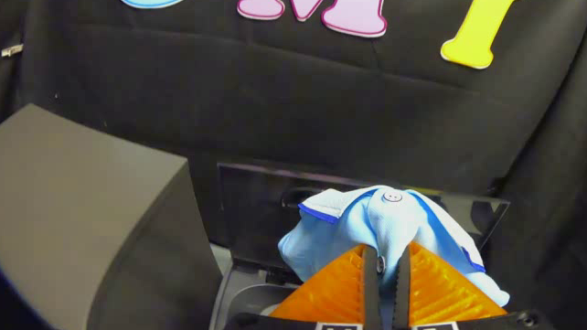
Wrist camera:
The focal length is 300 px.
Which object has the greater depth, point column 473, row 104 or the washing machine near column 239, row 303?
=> point column 473, row 104
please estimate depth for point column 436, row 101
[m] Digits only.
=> 0.668
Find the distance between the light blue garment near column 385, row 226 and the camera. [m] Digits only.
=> 0.139
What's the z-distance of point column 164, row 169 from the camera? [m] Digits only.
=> 0.331
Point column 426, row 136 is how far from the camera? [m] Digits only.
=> 0.735
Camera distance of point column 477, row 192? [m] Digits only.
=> 0.836
